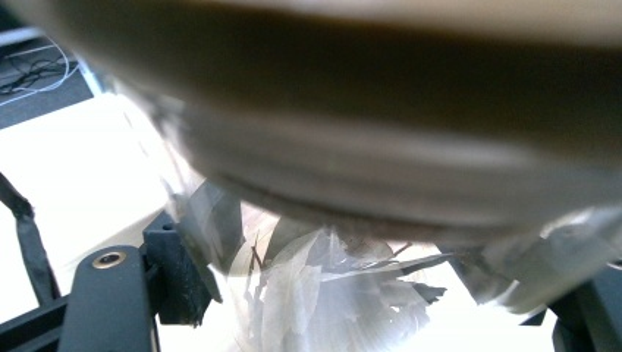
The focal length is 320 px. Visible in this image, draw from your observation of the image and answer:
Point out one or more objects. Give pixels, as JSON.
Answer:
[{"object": "glass wall", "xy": [345, 292]}]

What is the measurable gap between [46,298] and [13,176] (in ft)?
0.578

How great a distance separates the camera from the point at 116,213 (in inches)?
11.92

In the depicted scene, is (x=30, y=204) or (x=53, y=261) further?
(x=30, y=204)

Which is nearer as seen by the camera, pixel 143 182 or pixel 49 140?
pixel 143 182

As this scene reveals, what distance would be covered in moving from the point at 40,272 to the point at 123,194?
0.092 meters

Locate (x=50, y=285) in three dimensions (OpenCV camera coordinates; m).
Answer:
(-0.207, 0.086, 0.250)

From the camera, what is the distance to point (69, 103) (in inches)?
60.84

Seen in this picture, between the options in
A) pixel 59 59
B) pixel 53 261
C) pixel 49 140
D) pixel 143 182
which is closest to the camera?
pixel 53 261

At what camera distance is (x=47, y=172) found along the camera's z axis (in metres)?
0.342

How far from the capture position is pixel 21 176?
338 mm

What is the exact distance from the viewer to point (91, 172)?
342mm

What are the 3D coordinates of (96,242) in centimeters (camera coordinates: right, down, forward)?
(-19.0, 5.9, 27.9)

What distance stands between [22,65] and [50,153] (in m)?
2.070

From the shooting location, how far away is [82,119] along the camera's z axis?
0.412m

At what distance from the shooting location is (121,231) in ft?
0.946

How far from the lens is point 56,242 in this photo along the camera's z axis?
0.917 feet

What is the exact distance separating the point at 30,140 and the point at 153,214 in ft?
0.723
